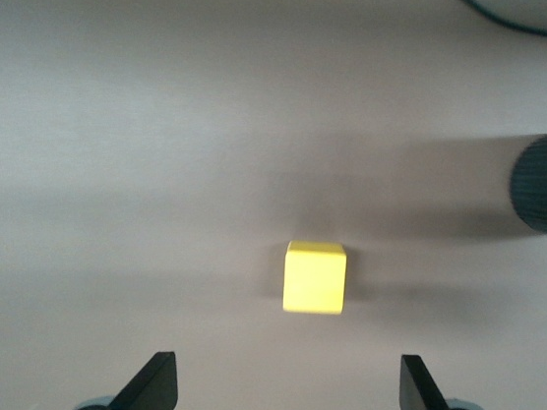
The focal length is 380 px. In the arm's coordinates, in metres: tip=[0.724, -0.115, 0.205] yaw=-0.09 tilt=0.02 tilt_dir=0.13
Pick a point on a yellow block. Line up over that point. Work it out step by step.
Yellow block: pixel (316, 263)
Going straight down, the gripper lands at: (299, 279)
Gap right in the picture ≈ 0.014 m
Gap up in the picture ≈ 0.012 m
Picture right, in the arm's axes = (cos(yaw), sin(yaw)) = (cos(-0.09), sin(-0.09)) = (0.996, -0.090)
Picture up, in the arm's axes = (-sin(yaw), cos(yaw)) = (0.090, 0.996)
Move = gap right × picture right + gap up × picture up = 0.014 × (0.996, -0.090) + 0.012 × (0.090, 0.996) = (0.015, 0.011) m
Goal = tip + move = (0.724, -0.115) + (0.015, 0.011) = (0.739, -0.104) m
Length of the move = √(0.015² + 0.011²) = 0.019 m
Lined up already (within 0.02 m)? 0.019 < 0.02, so yes
